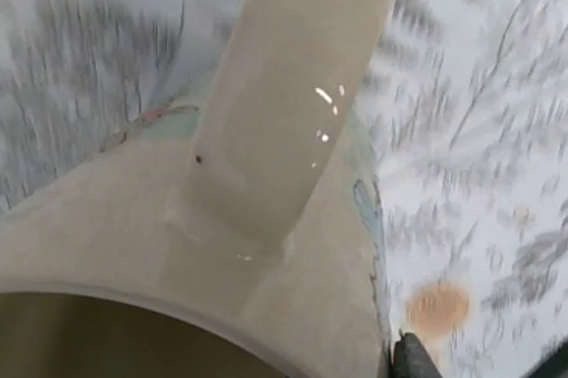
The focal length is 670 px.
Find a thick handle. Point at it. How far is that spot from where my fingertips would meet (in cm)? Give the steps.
Where the fingertips would meet: pixel (366, 339), depth ~ 14.9 cm
Thick handle: pixel (317, 8), depth ~ 9.2 cm
Ahead = object depth - fingertip depth = 9.2 - 14.9 = -5.7 cm
Right of the fingertips ~ -0.6 cm
Down from the fingertips ~ -5.3 cm
Distance = sqrt(ahead**2 + right**2 + down**2) = sqrt((-5.7)**2 + (-0.6)**2 + (-5.3)**2) = 7.8 cm
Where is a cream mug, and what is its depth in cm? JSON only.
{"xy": [175, 283], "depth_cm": 8.9}
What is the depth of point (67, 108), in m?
0.23
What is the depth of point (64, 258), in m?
0.09
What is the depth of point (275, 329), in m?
0.09
